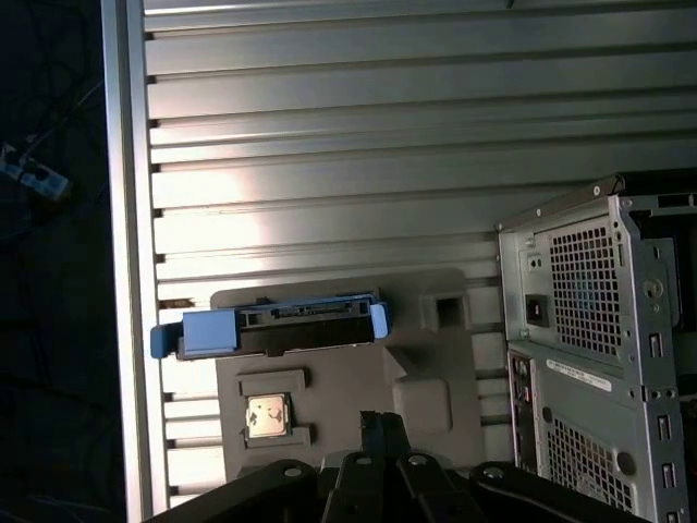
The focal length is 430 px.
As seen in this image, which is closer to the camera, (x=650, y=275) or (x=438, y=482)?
(x=438, y=482)

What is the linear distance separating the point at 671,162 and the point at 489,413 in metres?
0.277

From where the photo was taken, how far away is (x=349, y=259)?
0.375 metres

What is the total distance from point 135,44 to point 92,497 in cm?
125.7

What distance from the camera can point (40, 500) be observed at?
3.834 ft

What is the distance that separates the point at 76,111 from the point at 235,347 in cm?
131.3

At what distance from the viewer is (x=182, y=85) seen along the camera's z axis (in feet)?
1.244

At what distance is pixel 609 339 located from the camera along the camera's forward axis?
24.4cm

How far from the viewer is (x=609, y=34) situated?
1.263 feet

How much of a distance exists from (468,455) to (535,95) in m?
0.322

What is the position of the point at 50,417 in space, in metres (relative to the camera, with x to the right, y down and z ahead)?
(-0.812, 0.411, 1.160)

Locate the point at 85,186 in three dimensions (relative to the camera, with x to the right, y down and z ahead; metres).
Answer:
(-0.735, -0.225, 1.192)

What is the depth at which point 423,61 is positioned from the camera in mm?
382

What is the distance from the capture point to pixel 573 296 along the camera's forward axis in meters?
0.282

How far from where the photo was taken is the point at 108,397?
1163 millimetres

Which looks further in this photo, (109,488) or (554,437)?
(109,488)

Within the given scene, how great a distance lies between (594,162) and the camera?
381 millimetres

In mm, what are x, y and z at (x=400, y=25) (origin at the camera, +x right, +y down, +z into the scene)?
(46, -217, 383)

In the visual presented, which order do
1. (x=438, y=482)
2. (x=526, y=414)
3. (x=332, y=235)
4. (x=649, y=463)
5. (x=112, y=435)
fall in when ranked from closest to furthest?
(x=438, y=482) → (x=649, y=463) → (x=526, y=414) → (x=332, y=235) → (x=112, y=435)

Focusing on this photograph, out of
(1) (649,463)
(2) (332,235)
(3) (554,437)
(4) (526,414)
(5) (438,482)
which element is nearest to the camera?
(5) (438,482)

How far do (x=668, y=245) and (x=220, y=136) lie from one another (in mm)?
334

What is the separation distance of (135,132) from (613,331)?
39.6 centimetres

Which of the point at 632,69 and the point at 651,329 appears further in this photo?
the point at 632,69
